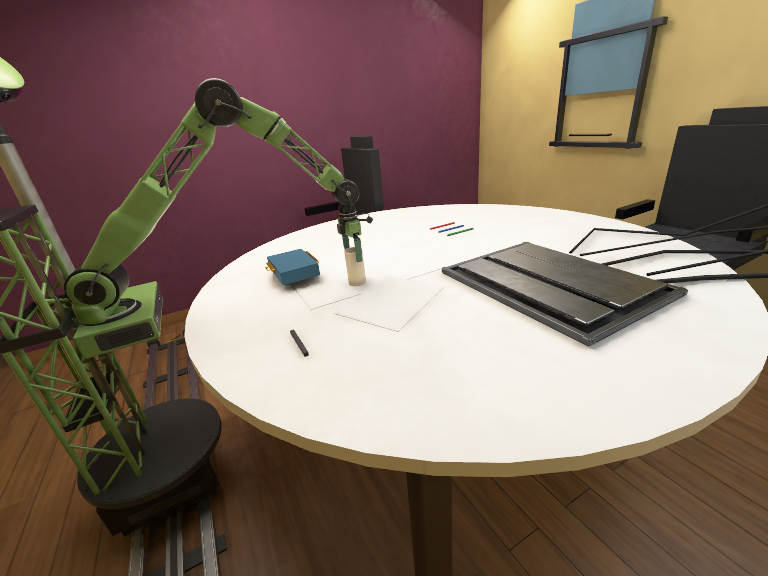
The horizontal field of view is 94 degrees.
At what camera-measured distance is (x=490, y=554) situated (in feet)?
3.933

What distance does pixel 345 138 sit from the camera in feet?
9.933

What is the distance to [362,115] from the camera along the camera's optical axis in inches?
119.31

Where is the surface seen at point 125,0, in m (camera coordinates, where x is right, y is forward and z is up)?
(-1.526, 2.127, 1.697)

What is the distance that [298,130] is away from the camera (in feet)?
9.282

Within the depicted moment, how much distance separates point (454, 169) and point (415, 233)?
77.66 inches

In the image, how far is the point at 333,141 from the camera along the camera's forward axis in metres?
2.988

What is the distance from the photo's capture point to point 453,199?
3791mm

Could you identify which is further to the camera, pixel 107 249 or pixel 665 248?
pixel 665 248

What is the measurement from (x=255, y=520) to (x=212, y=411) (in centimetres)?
46.9

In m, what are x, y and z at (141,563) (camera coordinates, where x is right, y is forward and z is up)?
(-0.828, 1.230, -0.940)

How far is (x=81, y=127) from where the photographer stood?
2223 mm

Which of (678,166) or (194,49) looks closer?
(678,166)

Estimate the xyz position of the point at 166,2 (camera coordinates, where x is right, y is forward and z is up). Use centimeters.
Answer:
(-133.7, 221.5, 175.5)

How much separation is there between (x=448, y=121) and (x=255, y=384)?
10.669 ft

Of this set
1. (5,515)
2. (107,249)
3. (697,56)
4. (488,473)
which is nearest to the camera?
(488,473)

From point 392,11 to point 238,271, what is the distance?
2.532 m

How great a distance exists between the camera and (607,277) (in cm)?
123.6

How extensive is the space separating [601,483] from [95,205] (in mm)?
3196

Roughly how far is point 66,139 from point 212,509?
2.329 meters

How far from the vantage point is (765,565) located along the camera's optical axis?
3.631 ft

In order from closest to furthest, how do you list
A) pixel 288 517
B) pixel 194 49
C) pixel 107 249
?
pixel 107 249 < pixel 288 517 < pixel 194 49

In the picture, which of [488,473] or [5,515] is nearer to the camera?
[488,473]
